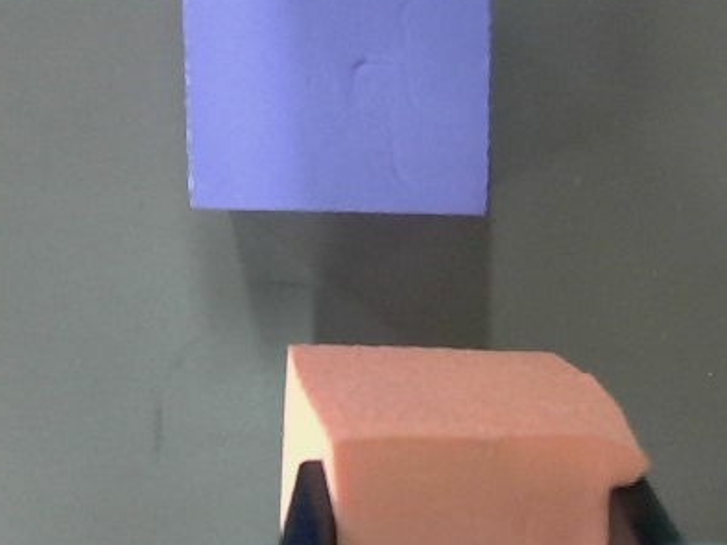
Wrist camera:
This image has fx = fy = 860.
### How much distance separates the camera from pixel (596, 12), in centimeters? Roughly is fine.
23 cm

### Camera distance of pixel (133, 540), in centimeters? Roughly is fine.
25 cm

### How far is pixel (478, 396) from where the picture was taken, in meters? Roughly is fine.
0.16 m

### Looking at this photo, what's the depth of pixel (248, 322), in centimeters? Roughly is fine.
24 cm

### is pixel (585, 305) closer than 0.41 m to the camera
yep

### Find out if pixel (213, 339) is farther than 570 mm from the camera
nope

